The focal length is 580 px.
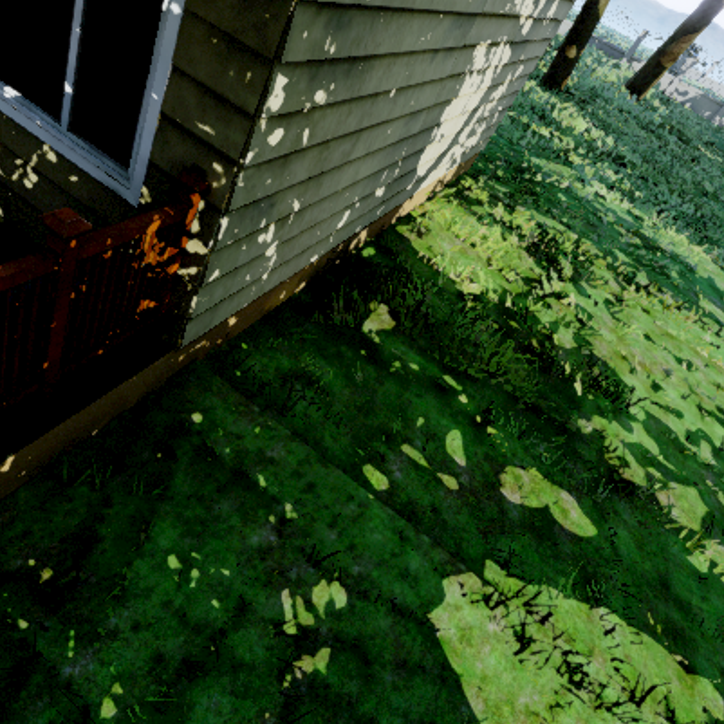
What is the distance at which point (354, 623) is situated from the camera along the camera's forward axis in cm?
315

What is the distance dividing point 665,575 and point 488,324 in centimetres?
261

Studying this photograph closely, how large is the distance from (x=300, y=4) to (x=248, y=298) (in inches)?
80.5

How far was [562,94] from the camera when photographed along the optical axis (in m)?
20.2

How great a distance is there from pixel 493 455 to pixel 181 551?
2723 mm

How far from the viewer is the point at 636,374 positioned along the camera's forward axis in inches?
279

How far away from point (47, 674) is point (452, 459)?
3.06 meters

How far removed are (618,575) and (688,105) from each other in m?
41.5

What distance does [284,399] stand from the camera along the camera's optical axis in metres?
4.15

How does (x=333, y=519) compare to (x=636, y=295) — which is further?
(x=636, y=295)

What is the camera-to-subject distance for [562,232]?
30.7 ft

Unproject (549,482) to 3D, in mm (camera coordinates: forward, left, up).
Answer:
(4891, -1448, -967)

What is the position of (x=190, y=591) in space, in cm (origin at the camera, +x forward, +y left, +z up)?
(283, 88, -116)

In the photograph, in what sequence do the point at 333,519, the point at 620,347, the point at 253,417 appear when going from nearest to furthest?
1. the point at 333,519
2. the point at 253,417
3. the point at 620,347

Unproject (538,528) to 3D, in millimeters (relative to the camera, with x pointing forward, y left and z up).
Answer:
(4440, -1240, -1209)

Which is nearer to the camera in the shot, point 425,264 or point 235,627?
point 235,627

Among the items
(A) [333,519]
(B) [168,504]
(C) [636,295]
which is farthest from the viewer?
(C) [636,295]

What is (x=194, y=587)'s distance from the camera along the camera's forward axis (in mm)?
2849

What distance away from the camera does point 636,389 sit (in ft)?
22.4

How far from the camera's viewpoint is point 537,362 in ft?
18.7

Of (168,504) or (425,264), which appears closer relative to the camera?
(168,504)

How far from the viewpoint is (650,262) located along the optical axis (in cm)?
1061

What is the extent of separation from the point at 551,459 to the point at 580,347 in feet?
7.37
